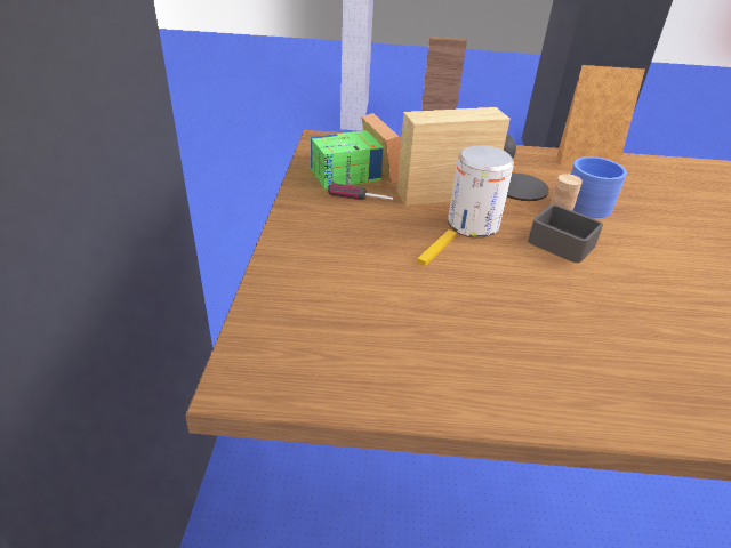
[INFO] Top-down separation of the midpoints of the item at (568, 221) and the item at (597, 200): 13 centimeters
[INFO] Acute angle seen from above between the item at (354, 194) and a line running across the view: 13 degrees
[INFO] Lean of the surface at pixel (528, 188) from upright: 90 degrees
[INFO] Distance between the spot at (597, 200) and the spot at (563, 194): 6 centimeters
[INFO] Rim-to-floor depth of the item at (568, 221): 3 centimeters
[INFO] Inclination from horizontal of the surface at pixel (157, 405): 90 degrees
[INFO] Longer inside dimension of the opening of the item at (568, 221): 7 centimeters
